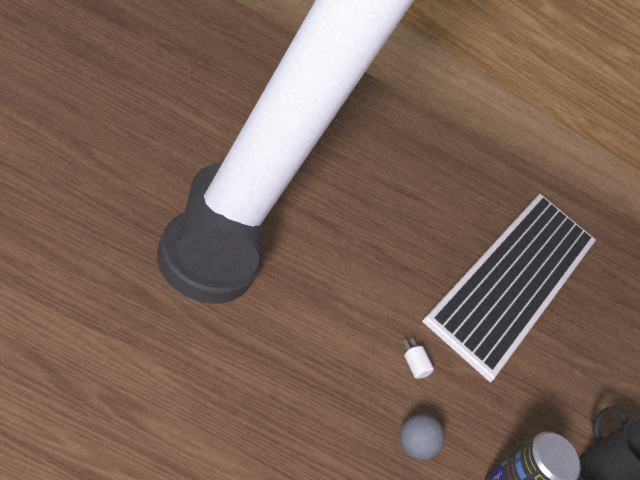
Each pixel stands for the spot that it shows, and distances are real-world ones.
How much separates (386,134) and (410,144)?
0.048 meters

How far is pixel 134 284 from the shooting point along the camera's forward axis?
0.997 m

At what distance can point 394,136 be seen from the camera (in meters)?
1.389

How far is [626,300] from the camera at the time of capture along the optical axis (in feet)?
4.425

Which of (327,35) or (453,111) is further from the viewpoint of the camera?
(453,111)

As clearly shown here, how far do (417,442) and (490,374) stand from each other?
0.206 meters

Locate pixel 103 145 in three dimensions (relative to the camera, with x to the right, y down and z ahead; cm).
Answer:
(-31.3, -13.7, 112.1)

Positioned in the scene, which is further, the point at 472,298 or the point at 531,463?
the point at 472,298

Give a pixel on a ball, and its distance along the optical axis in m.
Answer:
(422, 437), 0.955 m

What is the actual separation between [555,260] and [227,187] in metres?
0.660

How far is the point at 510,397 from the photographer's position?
3.659ft

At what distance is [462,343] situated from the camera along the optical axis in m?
1.125

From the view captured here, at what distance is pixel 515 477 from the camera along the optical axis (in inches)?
37.14

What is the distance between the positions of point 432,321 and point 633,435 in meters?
0.313

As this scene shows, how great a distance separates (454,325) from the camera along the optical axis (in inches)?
44.77

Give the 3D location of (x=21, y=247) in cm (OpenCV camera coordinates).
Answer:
(-37.3, 0.9, 96.8)

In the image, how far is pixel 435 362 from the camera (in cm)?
110.3

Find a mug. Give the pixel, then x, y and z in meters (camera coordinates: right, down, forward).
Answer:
(613, 450), at (0.389, 0.279, 1.027)

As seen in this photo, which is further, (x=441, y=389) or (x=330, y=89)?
(x=441, y=389)
